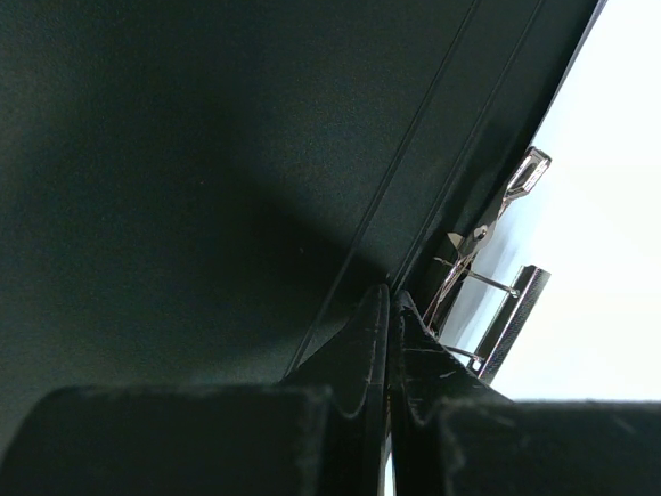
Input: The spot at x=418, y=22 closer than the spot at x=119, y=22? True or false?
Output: false
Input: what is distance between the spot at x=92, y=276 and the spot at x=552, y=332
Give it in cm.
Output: 14.0 centimetres
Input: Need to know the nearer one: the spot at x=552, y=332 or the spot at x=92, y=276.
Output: the spot at x=92, y=276
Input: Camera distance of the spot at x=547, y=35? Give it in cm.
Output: 14.0 centimetres
